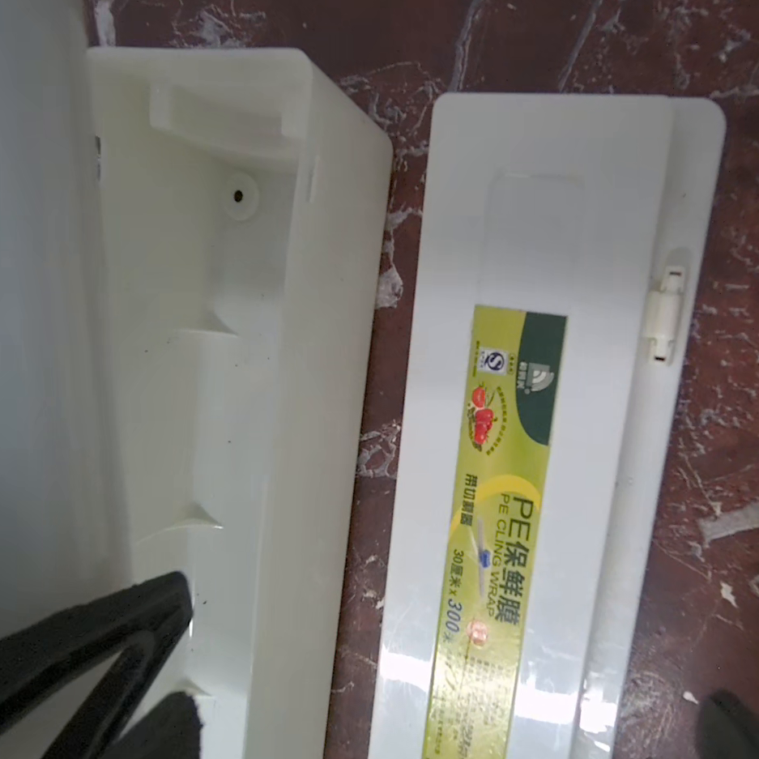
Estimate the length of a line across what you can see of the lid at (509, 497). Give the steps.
Real size ≈ 8.7 cm
Edge pixels: (398, 486), (654, 512)
Size in the image = √((654 − 398)² + (512 − 486)²) = 257 px
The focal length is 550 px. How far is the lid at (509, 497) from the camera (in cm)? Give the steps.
Depth = focal length × real size / size in the image = 550 × 8.7 / 257 = 18.6 cm
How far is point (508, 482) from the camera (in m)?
0.184
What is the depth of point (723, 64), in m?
0.180
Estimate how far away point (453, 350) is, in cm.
18.4
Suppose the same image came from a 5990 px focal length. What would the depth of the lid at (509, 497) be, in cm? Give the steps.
Depth = focal length × real size / size in the image = 5990 × 8.7 / 257 = 202.8 cm
